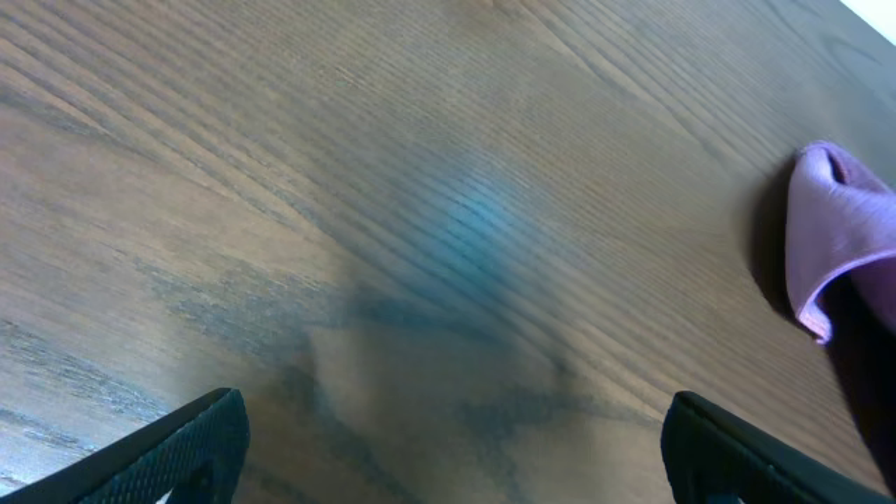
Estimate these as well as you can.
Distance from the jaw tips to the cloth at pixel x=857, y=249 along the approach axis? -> About 0.142m
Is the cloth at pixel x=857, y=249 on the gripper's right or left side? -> Right
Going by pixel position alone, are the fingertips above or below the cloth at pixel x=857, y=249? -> Below
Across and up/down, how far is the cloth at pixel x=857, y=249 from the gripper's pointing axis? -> Right by 0.213m, down by 0.030m
